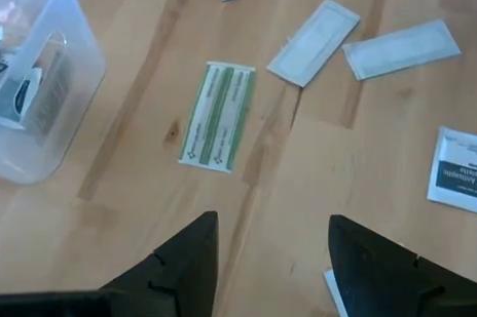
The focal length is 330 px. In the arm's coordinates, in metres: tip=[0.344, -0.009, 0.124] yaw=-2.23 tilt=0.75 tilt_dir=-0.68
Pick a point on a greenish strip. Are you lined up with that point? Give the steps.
Greenish strip: at (220, 100)
Where the gripper would land if it went straight down: (261, 269)
Offset right in the picture ~ -0.030 m
Offset up in the picture ~ 0.125 m
Picture right, in the arm's axes = (cos(yaw), sin(yaw)) = (cos(-2.23), sin(-2.23)) = (-0.612, -0.790)
Picture up, in the arm's axes = (-sin(yaw), cos(yaw)) = (0.790, -0.612)
Move = offset right * picture right + offset up * picture up = -0.030 * (-0.612, -0.790) + 0.125 * (0.790, -0.612) = (0.117, -0.053) m
New position = tip + move = (0.344, -0.009) + (0.117, -0.053) = (0.461, -0.062) m
Distance to move = sqrt(0.117**2 + (-0.053)**2) = 0.128 m
Lined up (within 0.02 m)? 0.128 >= 0.02, so no
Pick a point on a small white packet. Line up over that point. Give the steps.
Small white packet: at (469, 161)
Where the gripper would land if it went straight down: (261, 269)
Offset right in the picture ~ 0.148 m
Offset up in the picture ~ 0.072 m
Picture right, in the arm's axes = (cos(yaw), sin(yaw)) = (cos(-2.23), sin(-2.23)) = (-0.612, -0.790)
Picture up, in the arm's axes = (-sin(yaw), cos(yaw)) = (0.790, -0.612)
Move = offset right * picture right + offset up * picture up = 0.148 * (-0.612, -0.790) + 0.072 * (0.790, -0.612) = (-0.034, -0.161) m
New position = tip + move = (0.344, -0.009) + (-0.034, -0.161) = (0.310, -0.170) m
Distance to move = sqrt((-0.034)**2 + (-0.161)**2) = 0.165 m
Lined up already (within 0.02 m)? 0.165 >= 0.02, so no
